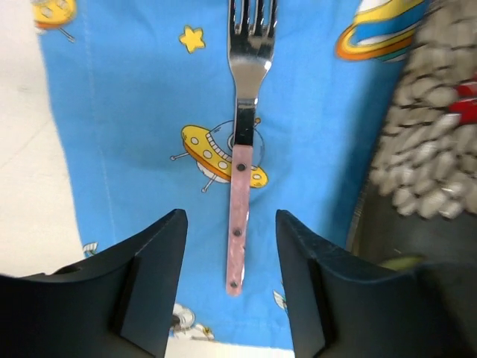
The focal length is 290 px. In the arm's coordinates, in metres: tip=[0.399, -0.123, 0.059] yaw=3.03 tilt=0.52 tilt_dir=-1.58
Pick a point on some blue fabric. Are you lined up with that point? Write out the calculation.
Blue fabric: at (130, 87)
Where the gripper would land: (233, 192)
Gap right in the picture ≈ -0.056 m
Gap up in the picture ≈ 0.061 m
Picture right, in the arm's axes = (cos(yaw), sin(yaw)) = (cos(3.03), sin(3.03)) = (-0.994, 0.111)
Picture up, in the arm's axes = (-sin(yaw), cos(yaw)) = (-0.111, -0.994)
Move = gap right · picture right + gap up · picture up = -0.056 · (-0.994, 0.111) + 0.061 · (-0.111, -0.994) = (0.049, -0.067) m
New position = tip + move = (0.399, -0.123) + (0.049, -0.067) = (0.448, -0.190) m
Length of the move = √(0.049² + (-0.067)²) = 0.083 m
Lined up (within 0.02 m)? 0.083 ≥ 0.02, so no
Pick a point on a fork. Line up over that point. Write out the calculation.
Fork: at (250, 41)
Where the gripper would land: (233, 192)
Gap right in the picture ≈ 0.010 m
Gap up in the picture ≈ 0.083 m
Picture right, in the arm's axes = (cos(yaw), sin(yaw)) = (cos(3.03), sin(3.03)) = (-0.994, 0.111)
Picture up, in the arm's axes = (-sin(yaw), cos(yaw)) = (-0.111, -0.994)
Move = gap right · picture right + gap up · picture up = 0.010 · (-0.994, 0.111) + 0.083 · (-0.111, -0.994) = (-0.019, -0.081) m
New position = tip + move = (0.399, -0.123) + (-0.019, -0.081) = (0.380, -0.204) m
Length of the move = √((-0.019)² + (-0.081)²) = 0.083 m
Lined up already (within 0.02 m)? 0.083 ≥ 0.02, so no
